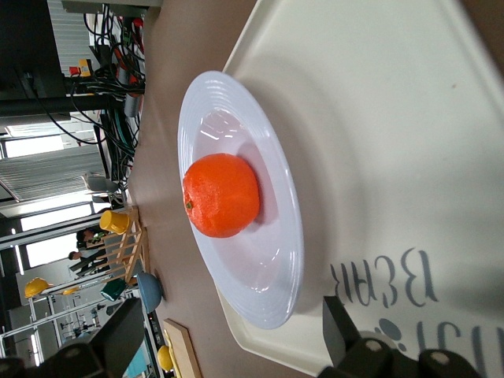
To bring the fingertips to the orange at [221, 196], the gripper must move 1.4 cm to the left, 4.5 cm up and 8.5 cm forward.
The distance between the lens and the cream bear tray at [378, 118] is 15.8 cm.
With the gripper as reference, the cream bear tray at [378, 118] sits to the right.
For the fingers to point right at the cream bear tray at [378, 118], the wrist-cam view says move up.
